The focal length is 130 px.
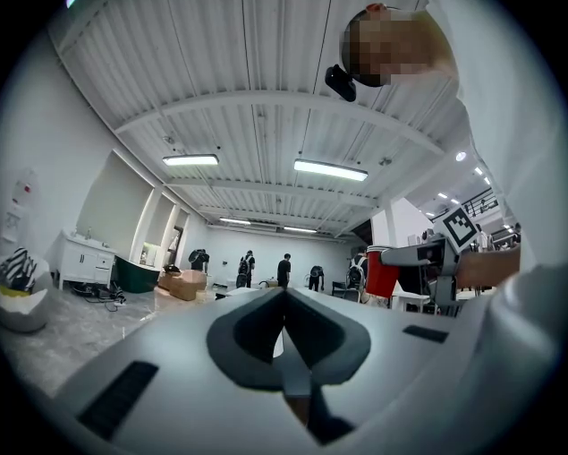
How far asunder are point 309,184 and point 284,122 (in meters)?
1.49

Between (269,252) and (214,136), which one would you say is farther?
(269,252)

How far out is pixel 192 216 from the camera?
171.00 inches

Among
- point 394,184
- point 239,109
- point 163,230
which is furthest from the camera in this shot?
point 163,230

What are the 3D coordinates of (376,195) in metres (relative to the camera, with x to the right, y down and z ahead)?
(2.208, -0.753, 2.835)

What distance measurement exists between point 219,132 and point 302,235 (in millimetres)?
3951

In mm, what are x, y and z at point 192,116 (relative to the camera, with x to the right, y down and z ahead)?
(-1314, -1585, 1384)

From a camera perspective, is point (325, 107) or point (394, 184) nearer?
point (325, 107)

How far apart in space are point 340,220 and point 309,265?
1895mm

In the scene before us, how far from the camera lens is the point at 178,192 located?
3.26m

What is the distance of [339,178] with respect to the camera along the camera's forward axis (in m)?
2.50

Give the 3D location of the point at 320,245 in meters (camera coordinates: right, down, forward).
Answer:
(1.335, 0.672, 4.817)

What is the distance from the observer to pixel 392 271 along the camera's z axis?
175 mm

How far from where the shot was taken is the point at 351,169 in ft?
5.92

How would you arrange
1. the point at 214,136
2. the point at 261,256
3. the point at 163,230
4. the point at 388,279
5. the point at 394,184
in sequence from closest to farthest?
the point at 388,279
the point at 214,136
the point at 394,184
the point at 163,230
the point at 261,256

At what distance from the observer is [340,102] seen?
1111 millimetres

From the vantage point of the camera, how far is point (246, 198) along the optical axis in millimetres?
3661

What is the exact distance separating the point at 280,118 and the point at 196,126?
1306mm

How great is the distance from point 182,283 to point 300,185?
3512mm

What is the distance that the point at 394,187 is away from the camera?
7.651 feet

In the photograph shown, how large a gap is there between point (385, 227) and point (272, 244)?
3570 millimetres

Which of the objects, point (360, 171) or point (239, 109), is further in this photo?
point (360, 171)

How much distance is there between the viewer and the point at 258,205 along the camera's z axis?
13.295 feet
